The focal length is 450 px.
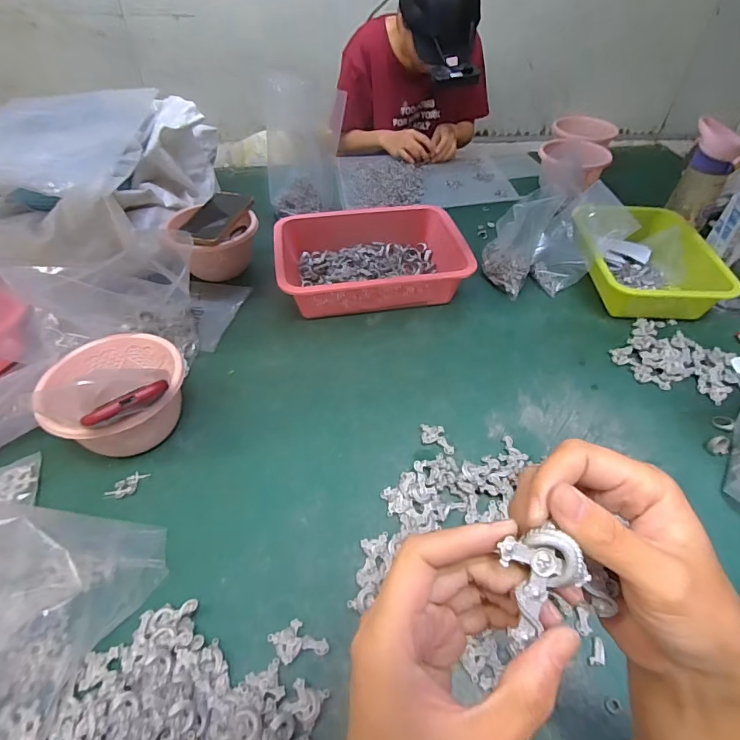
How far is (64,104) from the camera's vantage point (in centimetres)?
80.3

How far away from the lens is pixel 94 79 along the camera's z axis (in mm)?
1778

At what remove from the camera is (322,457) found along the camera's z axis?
53.3 cm

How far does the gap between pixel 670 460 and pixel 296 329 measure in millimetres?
521

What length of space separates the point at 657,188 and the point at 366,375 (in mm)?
1088

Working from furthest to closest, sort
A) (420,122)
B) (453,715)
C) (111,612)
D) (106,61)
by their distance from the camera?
(106,61) → (420,122) → (111,612) → (453,715)

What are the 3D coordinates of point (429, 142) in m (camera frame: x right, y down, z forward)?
(0.148, -0.564, 1.088)

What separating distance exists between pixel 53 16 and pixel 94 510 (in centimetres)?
202.8

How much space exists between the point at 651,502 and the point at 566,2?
231.7cm

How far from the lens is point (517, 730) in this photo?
0.154 metres

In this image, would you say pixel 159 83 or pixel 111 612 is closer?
pixel 111 612

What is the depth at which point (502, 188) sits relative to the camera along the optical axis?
3.380ft

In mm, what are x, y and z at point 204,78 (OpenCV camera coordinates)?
(-640, -1138, 1723)

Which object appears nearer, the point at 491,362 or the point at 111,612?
the point at 111,612

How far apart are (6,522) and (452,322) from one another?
55.7 centimetres

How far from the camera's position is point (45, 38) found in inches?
63.77

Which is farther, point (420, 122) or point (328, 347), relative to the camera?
point (420, 122)

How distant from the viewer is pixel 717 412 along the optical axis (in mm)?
570

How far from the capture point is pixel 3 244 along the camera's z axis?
2.138 feet

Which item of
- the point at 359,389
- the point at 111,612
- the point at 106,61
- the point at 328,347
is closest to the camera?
the point at 111,612

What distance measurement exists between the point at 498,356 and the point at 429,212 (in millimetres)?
328

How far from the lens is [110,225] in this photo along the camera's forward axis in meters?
0.682

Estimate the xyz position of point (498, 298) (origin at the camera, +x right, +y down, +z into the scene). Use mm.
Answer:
(215, -119, 739)
